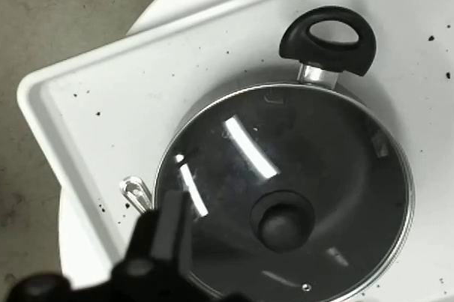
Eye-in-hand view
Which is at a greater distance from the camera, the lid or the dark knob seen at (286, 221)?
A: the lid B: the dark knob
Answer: A: the lid
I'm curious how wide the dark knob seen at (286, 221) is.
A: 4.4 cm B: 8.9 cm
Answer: A: 4.4 cm
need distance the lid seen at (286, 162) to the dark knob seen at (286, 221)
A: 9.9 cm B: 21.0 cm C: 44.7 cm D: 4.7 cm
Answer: A: 9.9 cm
